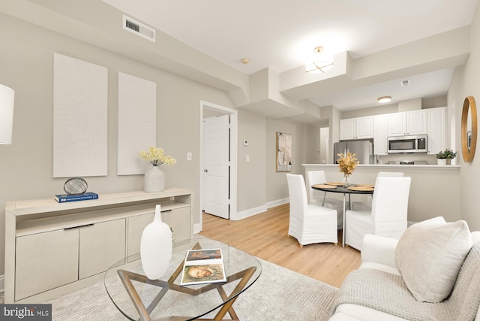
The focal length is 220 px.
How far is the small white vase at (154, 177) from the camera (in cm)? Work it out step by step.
Edges: (154, 166), (154, 192)
True size: about 31.0 cm
Size in the image = 192 - 166 = 26 px
Distance = focal length * true size / size in the image = 220 * 31.0 / 26 = 262.3 cm
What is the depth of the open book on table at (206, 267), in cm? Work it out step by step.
Edges: (181, 277), (226, 277)
True size: about 28.3 cm
Size in the image = 226 - 181 = 45 px
Distance = focal length * true size / size in the image = 220 * 28.3 / 45 = 138.4 cm
